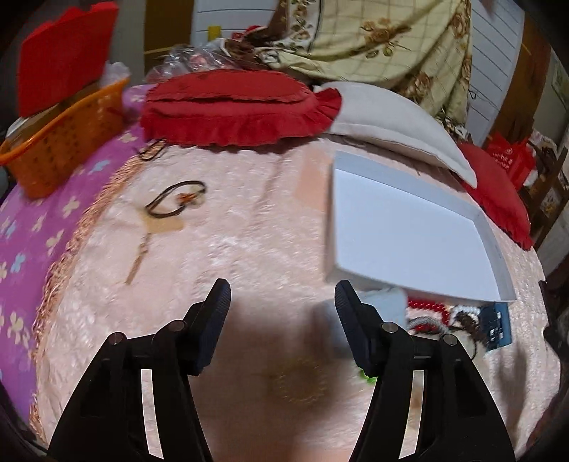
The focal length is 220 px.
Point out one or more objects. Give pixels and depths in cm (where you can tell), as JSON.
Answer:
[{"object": "white box", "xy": [409, 227], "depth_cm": 26.8}, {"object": "orange basket", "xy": [60, 149]}, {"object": "red frilled cushion", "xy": [235, 107], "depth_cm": 28.3}, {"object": "dark cord necklace", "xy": [177, 199]}, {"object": "pink blanket", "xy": [249, 249], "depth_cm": 21.1}, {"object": "blue box", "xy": [498, 325]}]

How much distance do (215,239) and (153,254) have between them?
0.067 metres

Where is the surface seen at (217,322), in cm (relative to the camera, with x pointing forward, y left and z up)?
(9.0, 2.9, -4.0)

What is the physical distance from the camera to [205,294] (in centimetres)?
17.5

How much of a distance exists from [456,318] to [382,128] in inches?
13.77

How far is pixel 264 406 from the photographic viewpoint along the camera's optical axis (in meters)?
0.124

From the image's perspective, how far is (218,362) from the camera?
0.141m

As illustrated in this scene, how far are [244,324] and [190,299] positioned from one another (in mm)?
51

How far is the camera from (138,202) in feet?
0.742

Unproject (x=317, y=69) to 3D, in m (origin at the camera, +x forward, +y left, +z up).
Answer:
(0.628, -0.130, 0.592)

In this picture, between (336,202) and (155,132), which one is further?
(155,132)

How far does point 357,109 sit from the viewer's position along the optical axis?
0.358 m

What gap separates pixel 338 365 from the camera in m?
0.152

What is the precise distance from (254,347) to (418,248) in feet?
0.757

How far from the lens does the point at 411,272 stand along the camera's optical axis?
221 millimetres

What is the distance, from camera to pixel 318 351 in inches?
6.23

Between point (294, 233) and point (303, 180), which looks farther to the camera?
point (303, 180)

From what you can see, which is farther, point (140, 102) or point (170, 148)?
point (140, 102)
